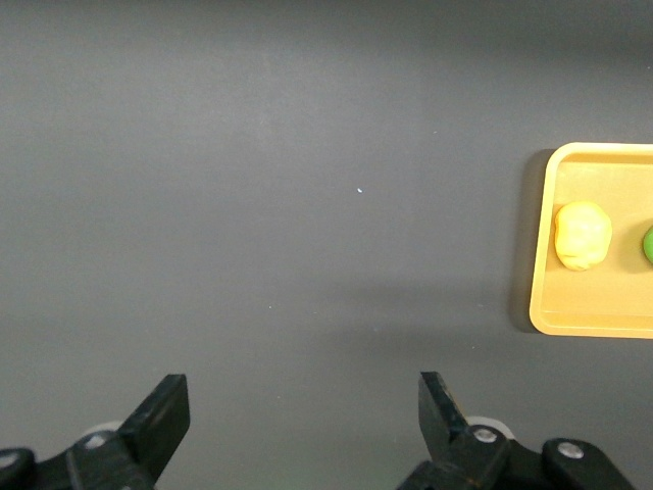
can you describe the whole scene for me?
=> a yellow tray sits on a plain grey surface at the right, partly cut off by the edge of the photo. inside it are a lumpy yellow object and a bit of something green. two black gripper fingers poke in from the bottom.
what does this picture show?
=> it's a view from a gripper over a grey surface, with a yellow tray on the right holding a yellow lumpy object and part of a green one.
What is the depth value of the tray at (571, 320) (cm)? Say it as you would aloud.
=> Fifty-five centimetres.
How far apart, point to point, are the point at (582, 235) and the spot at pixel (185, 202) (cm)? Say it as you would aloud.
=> Fifty-three centimetres.
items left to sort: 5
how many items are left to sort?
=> 5 items
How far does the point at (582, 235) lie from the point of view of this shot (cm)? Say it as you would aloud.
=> Fifty centimetres.
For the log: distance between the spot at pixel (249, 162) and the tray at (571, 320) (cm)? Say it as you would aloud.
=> Fifty centimetres.
